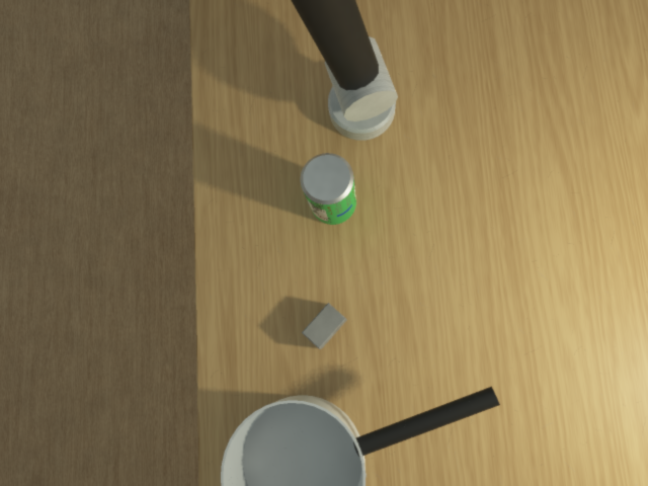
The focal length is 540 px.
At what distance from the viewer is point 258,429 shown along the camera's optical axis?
0.731 m

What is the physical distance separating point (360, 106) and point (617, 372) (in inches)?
18.88

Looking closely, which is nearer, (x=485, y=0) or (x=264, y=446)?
(x=264, y=446)

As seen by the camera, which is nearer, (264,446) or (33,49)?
(264,446)

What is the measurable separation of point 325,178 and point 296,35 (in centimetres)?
30.0

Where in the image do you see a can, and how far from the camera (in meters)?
[329,187], 0.662 meters

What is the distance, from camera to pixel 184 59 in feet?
5.950

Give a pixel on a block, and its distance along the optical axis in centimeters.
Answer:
(324,326), 71.6 centimeters

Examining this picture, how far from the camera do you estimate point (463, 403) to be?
60.8 cm

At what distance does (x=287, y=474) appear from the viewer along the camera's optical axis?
0.718 m

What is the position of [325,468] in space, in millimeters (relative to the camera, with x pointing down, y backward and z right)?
(296, -715, 2)

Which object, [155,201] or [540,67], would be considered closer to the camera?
[540,67]

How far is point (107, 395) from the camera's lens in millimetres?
1630

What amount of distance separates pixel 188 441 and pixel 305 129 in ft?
3.738

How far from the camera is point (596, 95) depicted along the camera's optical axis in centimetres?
77.9

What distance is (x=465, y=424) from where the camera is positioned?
714mm

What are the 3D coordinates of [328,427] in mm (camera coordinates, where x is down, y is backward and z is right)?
(246, -724, 6)

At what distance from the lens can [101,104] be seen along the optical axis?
1809 mm

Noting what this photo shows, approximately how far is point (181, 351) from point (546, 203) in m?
1.208
